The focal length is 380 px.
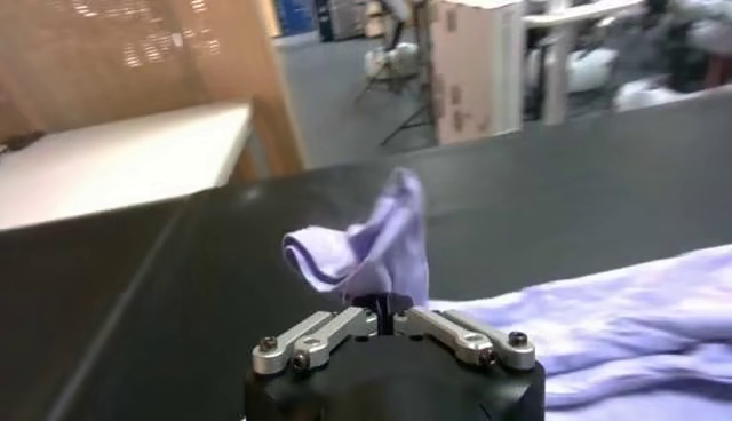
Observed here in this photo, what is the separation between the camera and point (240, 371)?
362mm

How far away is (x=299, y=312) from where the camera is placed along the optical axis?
0.430 metres

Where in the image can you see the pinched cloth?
(376, 239)

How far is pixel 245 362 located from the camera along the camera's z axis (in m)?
0.372
